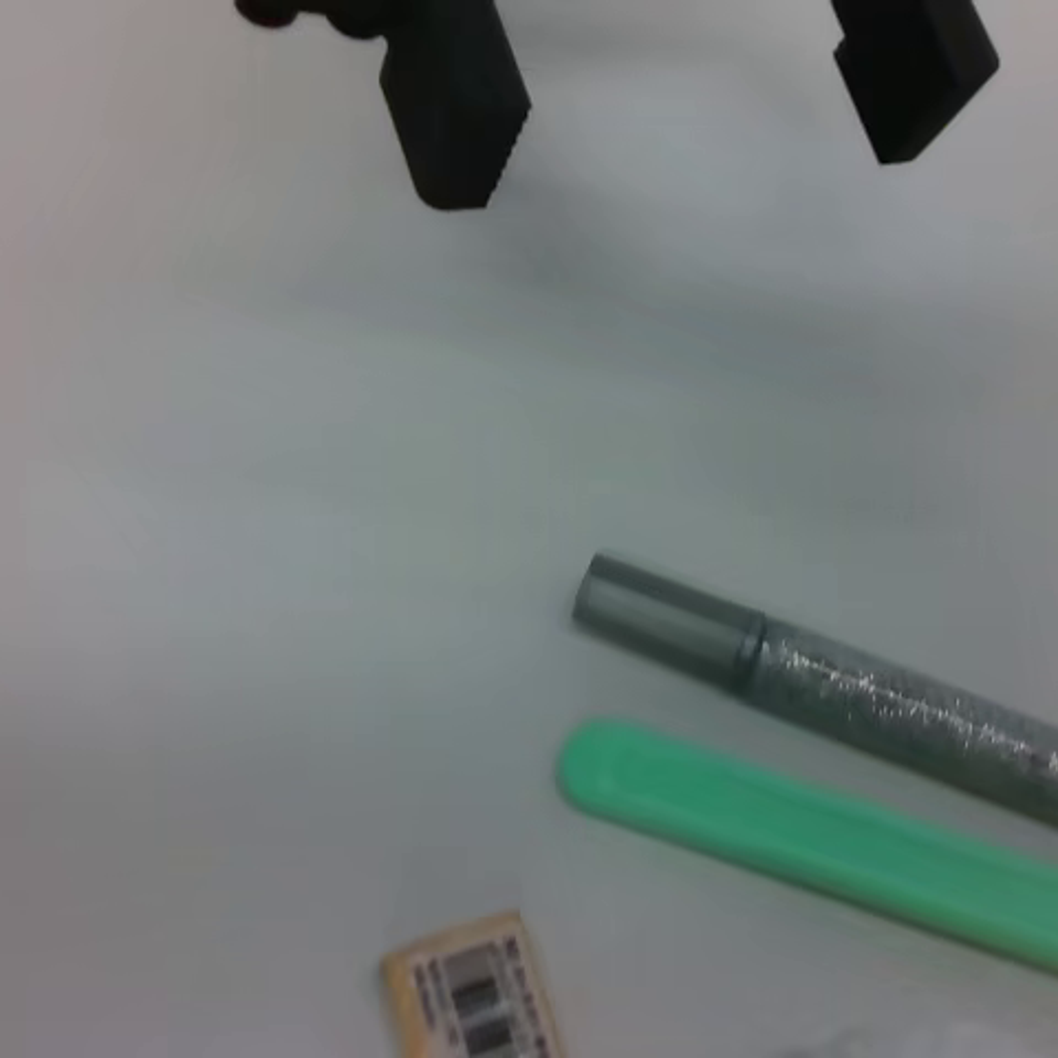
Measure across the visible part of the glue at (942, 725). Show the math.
True span ~ 1.6 cm
Endpoints: (923, 774), (957, 687)
Span in the image = sqrt((957 - 923)**2 + (774 - 687)**2) = 93 px
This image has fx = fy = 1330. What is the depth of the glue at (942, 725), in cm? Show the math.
Distance from the camera = focal length * true span / span in the image = 1330 * 1.6 / 93 = 22.9 cm
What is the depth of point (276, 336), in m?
0.268
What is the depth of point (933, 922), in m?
0.219
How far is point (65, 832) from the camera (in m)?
0.213
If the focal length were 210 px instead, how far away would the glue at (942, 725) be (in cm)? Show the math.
Distance from the camera = focal length * true span / span in the image = 210 * 1.6 / 93 = 3.6 cm
